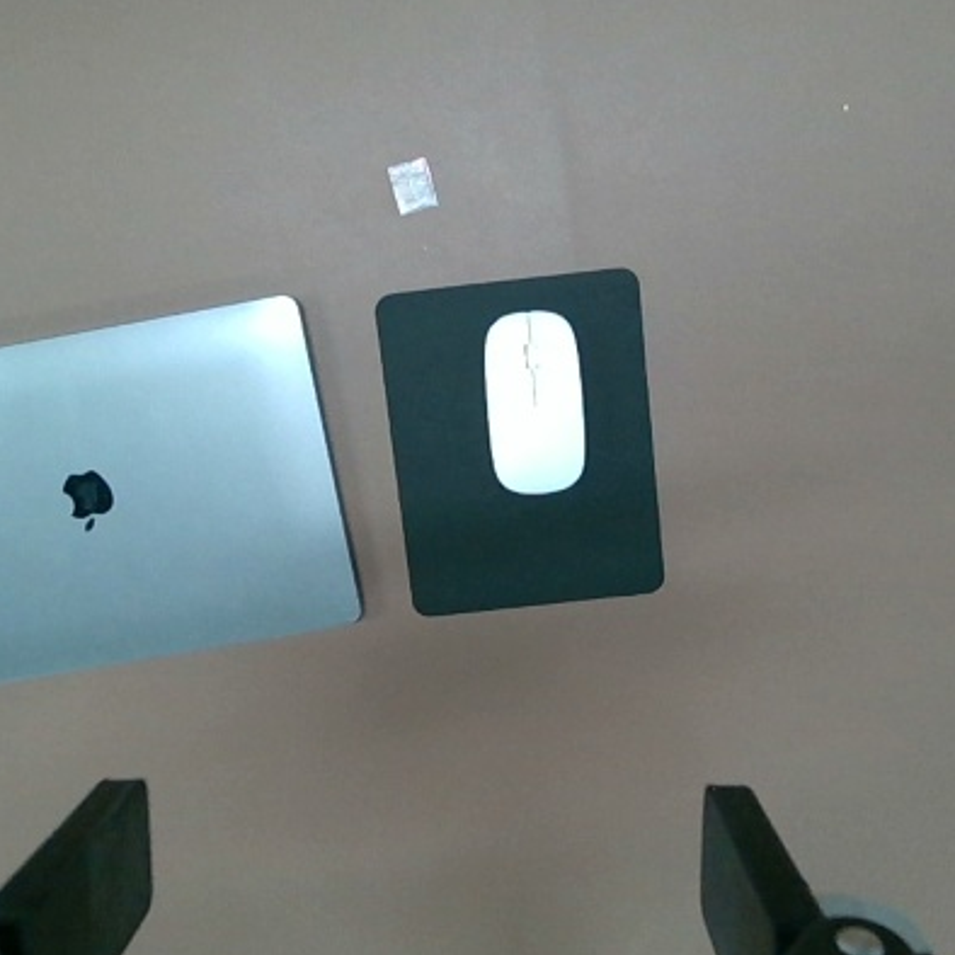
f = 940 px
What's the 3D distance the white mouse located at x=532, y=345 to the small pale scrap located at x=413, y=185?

12 cm.

